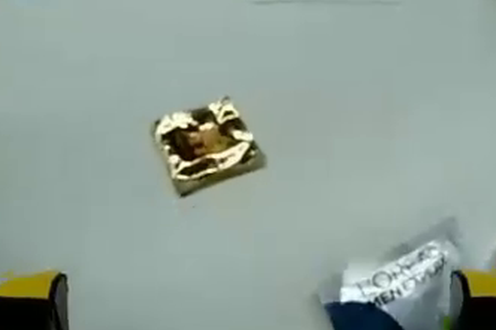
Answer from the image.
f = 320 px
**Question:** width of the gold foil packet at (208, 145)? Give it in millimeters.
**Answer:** Around 63 millimeters, I'd say.

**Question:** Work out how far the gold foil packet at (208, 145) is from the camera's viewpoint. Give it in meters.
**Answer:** It's 0.218 meters away.

